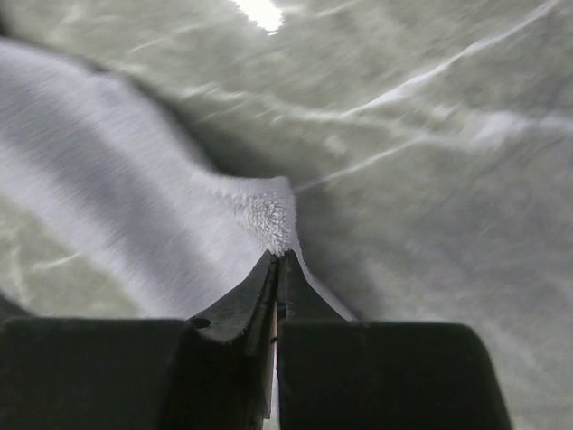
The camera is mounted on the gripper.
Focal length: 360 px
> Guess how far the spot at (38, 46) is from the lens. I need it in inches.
6.3 inches
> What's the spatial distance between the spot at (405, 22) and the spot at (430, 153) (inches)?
1.8 inches
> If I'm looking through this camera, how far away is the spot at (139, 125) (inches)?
6.5 inches
